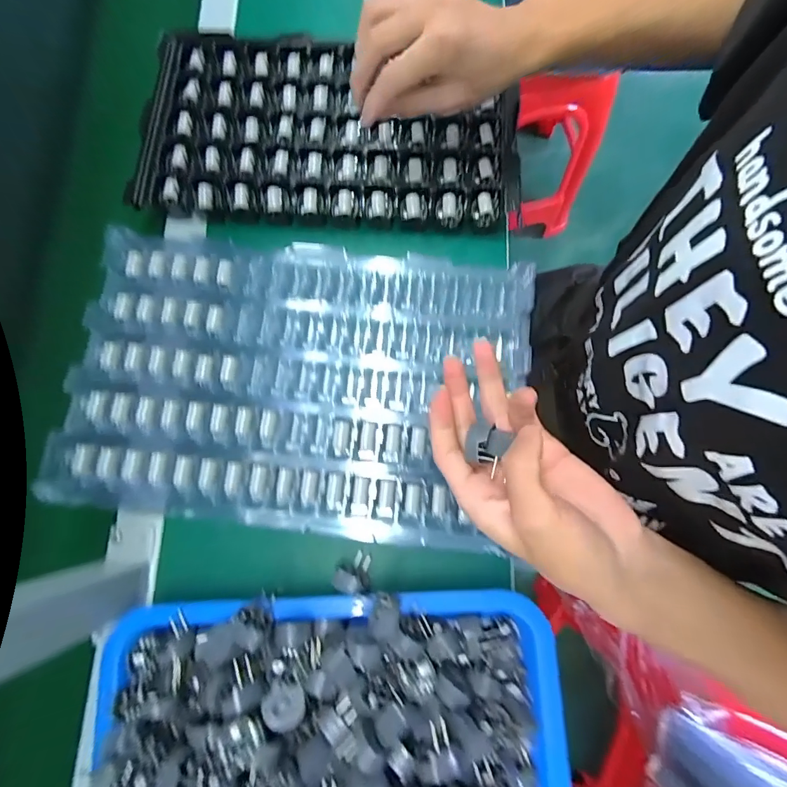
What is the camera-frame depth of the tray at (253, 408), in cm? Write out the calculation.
Opposite edges: (83, 322), (527, 364)
Physical size across the view ≈ 36.1 cm
Apparent size = √((527 − 83)² + (364 − 322)²) = 446 px
Focal length ≈ 410 px
Depth = focal length × physical size ÷ apparent size = 410 × 36.1 ÷ 446 = 33.2 cm
